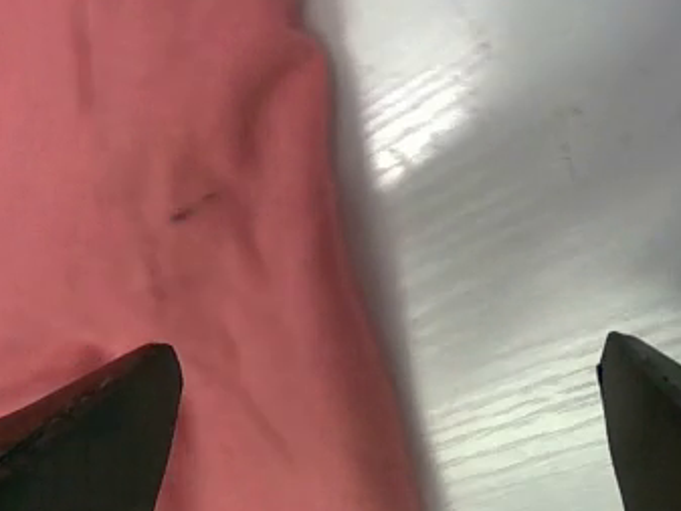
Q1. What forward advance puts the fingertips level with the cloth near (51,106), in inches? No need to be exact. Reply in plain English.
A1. Looks like 3in.

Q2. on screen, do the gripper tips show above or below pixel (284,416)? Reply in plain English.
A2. The gripper tips appear above pixel (284,416) in the image.

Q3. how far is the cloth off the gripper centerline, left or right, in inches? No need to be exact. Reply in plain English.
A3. Estimate: 3in left.

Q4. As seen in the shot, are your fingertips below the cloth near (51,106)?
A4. Yes.

